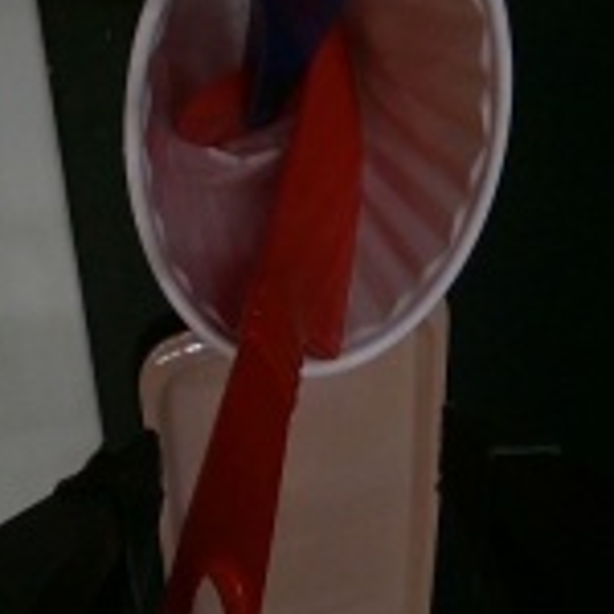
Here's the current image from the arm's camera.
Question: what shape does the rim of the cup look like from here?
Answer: an oval

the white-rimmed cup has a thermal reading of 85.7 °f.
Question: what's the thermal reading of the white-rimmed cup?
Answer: it's 85.7 °f.

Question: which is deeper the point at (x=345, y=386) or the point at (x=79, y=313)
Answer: Between the point at (x=79, y=313) and the point at (x=345, y=386), the one that lies farther from the camera is the point at (x=345, y=386).

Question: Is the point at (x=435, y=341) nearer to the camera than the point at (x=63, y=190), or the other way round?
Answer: Between the point at (x=63, y=190) and the point at (x=435, y=341), the one that comes first in depth is the point at (x=63, y=190).

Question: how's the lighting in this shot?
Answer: it's quite dim and dark.

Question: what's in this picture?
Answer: a white-rimmed cup holding a long red utensil and something dark blue, with a pinkish-beige piece below it and dark surroundings.

